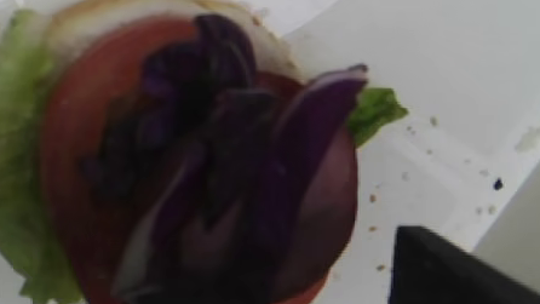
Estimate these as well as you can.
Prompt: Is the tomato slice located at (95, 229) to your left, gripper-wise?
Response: Yes.

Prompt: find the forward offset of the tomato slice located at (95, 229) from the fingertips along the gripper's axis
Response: Ignoring sideways offset, the tomato slice located at (95, 229) is ahead of the fingertips along the tool axis by 1.6 cm.

